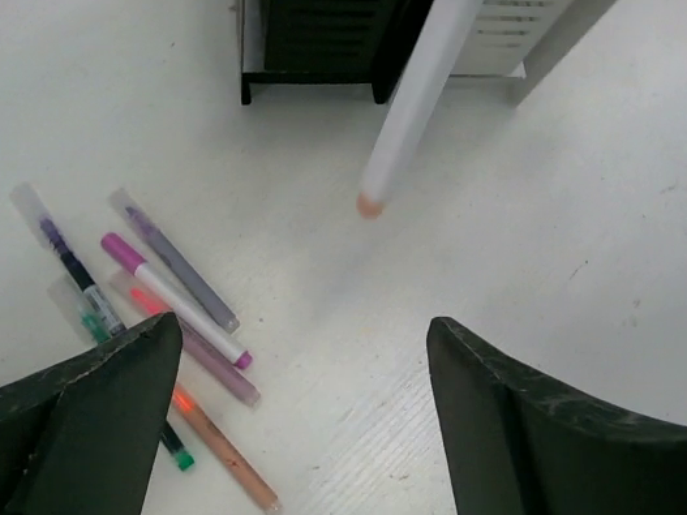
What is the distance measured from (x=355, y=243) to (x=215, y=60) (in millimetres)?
170

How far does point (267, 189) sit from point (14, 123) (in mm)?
175

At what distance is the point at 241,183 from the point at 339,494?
214mm

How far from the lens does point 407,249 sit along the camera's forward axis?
365 millimetres

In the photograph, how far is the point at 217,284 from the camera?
1.093ft

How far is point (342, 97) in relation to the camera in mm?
386

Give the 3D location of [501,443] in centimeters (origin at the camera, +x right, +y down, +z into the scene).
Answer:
(2.7, 3.2, 8.9)

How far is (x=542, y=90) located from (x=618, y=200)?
106 mm

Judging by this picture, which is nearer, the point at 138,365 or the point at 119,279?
the point at 138,365

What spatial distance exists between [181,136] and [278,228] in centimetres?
9.4

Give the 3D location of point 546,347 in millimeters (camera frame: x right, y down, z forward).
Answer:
(144, 64, 367)

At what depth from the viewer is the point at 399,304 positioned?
35.4 centimetres

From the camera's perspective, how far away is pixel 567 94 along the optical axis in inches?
16.83

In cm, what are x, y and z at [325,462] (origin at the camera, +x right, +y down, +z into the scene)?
(-1.2, 12.9, 31.8)

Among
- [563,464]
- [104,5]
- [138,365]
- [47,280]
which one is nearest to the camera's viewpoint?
[563,464]

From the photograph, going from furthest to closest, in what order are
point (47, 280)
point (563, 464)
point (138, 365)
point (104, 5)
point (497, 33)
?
point (104, 5) > point (497, 33) > point (47, 280) > point (138, 365) > point (563, 464)

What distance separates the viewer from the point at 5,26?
0.350 meters

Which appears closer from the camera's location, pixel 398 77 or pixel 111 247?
pixel 111 247

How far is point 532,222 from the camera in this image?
0.390 metres

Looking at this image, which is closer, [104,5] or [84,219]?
[84,219]

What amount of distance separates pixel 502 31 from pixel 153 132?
0.242 metres

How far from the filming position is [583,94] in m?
0.430

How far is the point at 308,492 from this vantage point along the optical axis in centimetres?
31.1
